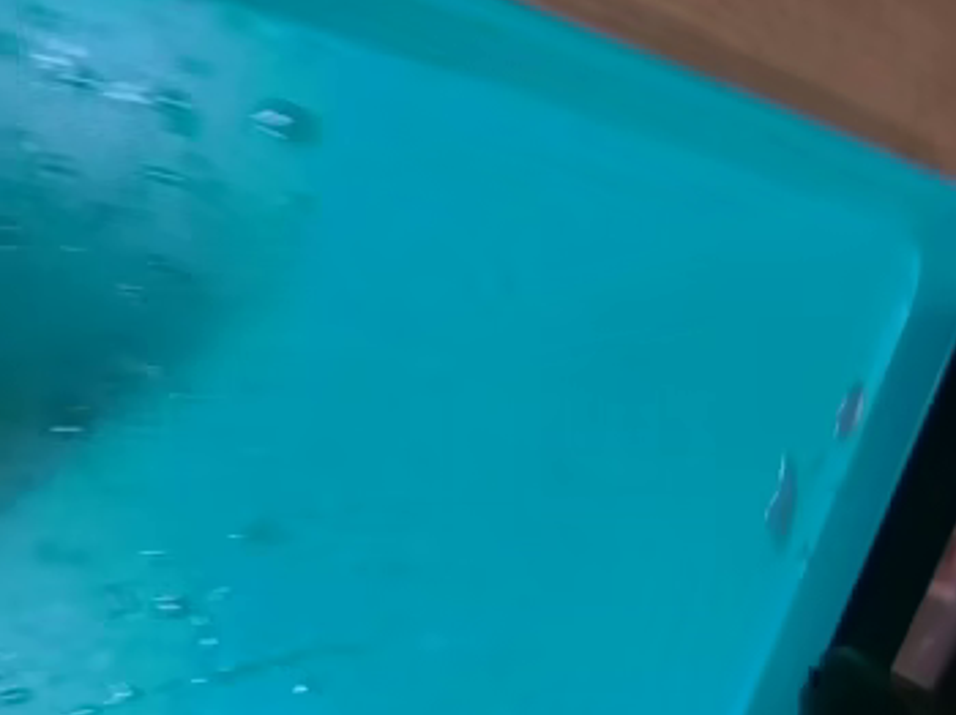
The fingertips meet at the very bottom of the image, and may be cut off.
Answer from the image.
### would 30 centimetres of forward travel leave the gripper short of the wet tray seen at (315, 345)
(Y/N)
N

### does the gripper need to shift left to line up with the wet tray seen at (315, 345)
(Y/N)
Y

